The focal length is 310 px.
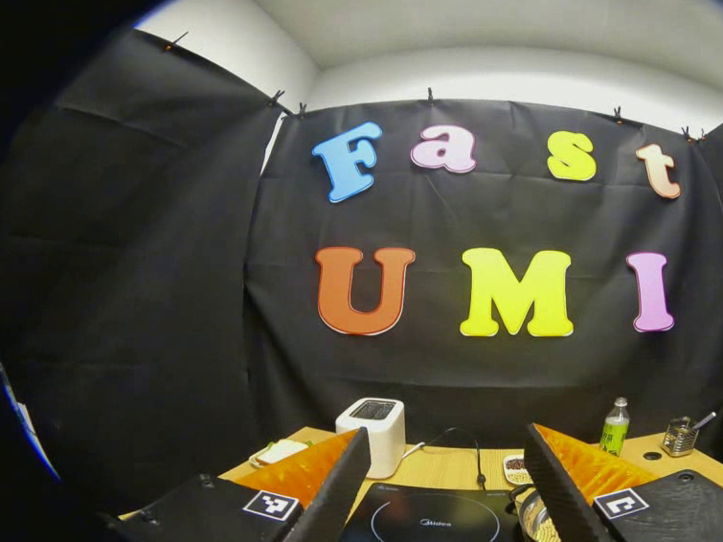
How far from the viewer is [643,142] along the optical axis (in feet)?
2.483

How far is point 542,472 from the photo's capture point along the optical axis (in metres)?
0.081

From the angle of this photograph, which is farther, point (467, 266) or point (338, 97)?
point (338, 97)

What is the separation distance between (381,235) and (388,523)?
0.829 meters

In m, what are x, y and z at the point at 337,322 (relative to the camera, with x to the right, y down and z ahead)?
(-0.074, 0.167, 0.890)

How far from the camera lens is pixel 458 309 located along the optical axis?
0.822 metres

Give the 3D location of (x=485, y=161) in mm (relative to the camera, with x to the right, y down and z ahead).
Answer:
(396, -439, 928)

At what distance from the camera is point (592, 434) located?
1.916 ft

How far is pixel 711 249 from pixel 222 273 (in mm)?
1680

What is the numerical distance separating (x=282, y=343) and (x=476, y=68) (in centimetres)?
166.4

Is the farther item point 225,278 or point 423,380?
point 225,278

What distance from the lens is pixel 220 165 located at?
2.996 feet

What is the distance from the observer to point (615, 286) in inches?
26.24

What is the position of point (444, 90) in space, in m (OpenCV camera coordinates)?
(0.310, -0.994, 1.199)

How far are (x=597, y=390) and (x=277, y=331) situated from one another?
98.4 cm

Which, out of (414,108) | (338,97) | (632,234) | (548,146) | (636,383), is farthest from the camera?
(338,97)

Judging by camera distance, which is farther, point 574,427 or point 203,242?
point 203,242

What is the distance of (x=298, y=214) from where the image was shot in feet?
3.313

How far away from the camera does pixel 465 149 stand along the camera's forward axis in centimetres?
95.5

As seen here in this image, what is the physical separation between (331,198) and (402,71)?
3.868ft

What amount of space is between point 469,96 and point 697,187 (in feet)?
3.589

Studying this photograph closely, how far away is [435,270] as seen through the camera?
0.866m

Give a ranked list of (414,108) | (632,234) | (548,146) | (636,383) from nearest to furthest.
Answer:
(636,383) → (632,234) → (548,146) → (414,108)
